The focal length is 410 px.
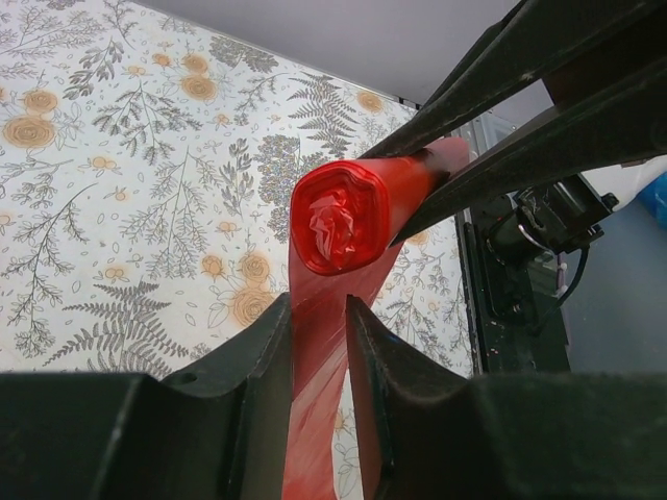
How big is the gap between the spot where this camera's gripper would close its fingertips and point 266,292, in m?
0.24

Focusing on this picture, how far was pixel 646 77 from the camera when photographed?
8.3 centimetres

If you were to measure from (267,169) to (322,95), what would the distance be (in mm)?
167

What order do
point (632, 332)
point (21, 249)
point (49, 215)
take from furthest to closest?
point (632, 332) → point (49, 215) → point (21, 249)

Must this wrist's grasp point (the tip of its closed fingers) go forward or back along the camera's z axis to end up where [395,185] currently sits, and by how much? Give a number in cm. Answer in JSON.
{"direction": "back", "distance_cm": 5.2}

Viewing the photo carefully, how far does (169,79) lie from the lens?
46.6 cm

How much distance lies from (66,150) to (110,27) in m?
0.19

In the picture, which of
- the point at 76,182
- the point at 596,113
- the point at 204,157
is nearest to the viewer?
the point at 596,113

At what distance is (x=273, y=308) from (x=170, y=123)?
0.38 metres

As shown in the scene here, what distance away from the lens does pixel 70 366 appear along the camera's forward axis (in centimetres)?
29.5

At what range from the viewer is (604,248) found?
62.7 cm

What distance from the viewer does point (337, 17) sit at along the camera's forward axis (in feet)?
1.85

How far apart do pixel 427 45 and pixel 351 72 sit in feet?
0.39

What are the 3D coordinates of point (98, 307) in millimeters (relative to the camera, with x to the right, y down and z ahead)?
(-180, 43, 321)

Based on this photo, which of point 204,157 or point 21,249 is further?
point 204,157

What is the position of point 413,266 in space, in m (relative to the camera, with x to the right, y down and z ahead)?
(0.100, 0.014, 0.464)

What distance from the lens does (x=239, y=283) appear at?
0.38 m

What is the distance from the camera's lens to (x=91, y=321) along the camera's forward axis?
315 millimetres

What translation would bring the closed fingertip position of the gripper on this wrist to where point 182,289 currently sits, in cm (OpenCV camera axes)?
(-12.2, 1.3, 20.4)

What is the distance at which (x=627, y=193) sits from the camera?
38.0 centimetres

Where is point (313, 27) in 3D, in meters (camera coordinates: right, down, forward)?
(-0.017, -0.321, 0.576)

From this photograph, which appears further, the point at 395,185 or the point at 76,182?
the point at 76,182

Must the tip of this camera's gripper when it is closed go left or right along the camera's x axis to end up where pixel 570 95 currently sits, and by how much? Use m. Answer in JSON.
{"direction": "right", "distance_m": 0.063}

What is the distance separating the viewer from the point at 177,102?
45.4 cm

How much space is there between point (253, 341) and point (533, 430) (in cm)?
7.3

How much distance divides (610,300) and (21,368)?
2.224 ft
